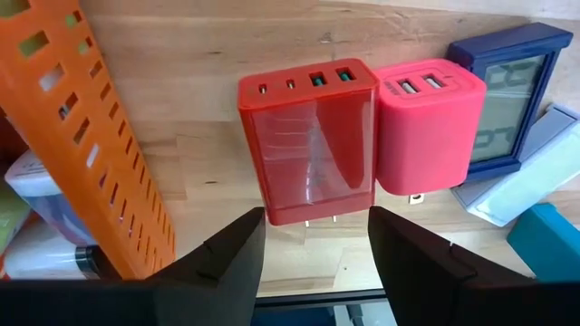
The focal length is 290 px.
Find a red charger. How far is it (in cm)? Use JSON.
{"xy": [308, 136], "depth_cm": 9.6}
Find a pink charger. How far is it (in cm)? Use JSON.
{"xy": [426, 127], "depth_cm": 9.2}
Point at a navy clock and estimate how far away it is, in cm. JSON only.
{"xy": [512, 91], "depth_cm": 10.9}
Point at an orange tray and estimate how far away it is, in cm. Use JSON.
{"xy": [91, 136], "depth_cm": 7.8}
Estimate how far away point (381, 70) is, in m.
0.107
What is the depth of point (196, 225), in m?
0.149
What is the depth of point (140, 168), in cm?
11.4
